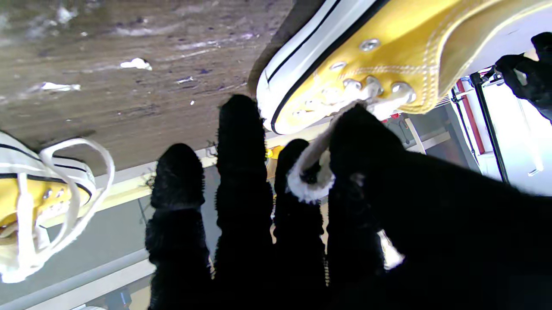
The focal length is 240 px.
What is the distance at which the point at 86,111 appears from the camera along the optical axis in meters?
0.146

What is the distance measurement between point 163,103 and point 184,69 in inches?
1.81

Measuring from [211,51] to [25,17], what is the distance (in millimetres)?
72

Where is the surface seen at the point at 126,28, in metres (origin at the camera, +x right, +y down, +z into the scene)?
(-0.059, -0.052, 0.093)

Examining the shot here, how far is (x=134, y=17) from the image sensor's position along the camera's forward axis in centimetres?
8.9

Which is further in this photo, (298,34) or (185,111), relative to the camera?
(185,111)

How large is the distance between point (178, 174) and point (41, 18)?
0.224ft

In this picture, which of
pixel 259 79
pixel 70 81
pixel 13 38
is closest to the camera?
pixel 13 38

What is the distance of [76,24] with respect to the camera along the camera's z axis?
0.274 feet

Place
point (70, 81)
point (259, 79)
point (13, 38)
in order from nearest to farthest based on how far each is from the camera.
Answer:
point (13, 38) < point (70, 81) < point (259, 79)

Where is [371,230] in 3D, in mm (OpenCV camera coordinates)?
(40, 30, 97)

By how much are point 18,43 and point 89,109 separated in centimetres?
6.8

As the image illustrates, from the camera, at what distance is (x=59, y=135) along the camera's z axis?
0.167 meters

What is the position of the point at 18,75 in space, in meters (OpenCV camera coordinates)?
(-0.108, -0.035, 0.097)

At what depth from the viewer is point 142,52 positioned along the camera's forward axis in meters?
0.111

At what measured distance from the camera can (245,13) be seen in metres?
0.108

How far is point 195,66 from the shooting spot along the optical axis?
137mm

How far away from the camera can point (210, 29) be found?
0.363ft

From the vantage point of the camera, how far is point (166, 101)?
0.168 metres

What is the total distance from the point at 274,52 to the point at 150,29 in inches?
2.98

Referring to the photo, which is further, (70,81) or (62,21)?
(70,81)

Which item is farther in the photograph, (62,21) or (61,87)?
(61,87)

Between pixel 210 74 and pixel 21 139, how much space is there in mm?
133
